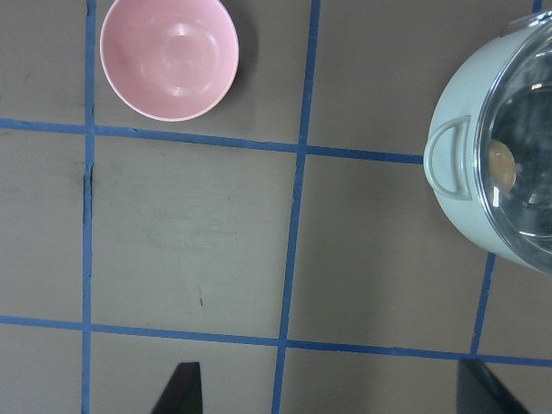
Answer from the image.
Input: how much up/down does the arm need to go, in the end effector's frame, to face the lid at <527, 156> straight on
[a] down 9.3 centimeters
[b] up 9.3 centimeters
Output: b
Input: Must the jaws be moved left so they line up with the lid at <527, 156>?
[a] Yes
[b] No
Output: b
Input: Do you know how far the fingertips are from the pink bowl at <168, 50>?
[a] 40.4 centimeters
[b] 18.8 centimeters
Output: a
Input: Question for the scene: gripper goes 60 centimeters ahead in its facing direction — is the lid at <527, 156> still beyond it?
[a] Yes
[b] No
Output: b
